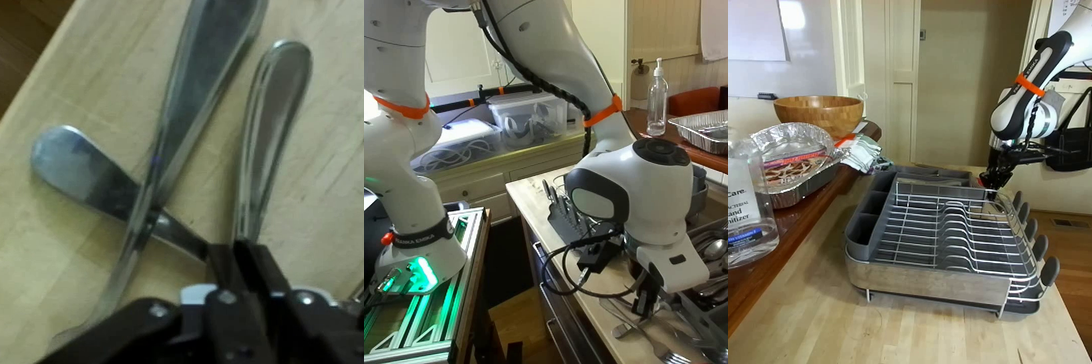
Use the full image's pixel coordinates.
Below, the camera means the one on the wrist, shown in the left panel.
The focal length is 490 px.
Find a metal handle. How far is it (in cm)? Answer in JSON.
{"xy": [269, 124], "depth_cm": 15.9}
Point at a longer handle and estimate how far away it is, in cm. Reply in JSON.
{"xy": [193, 96], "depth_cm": 15.5}
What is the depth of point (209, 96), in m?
0.16
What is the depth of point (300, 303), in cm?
12.4
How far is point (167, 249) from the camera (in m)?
0.18
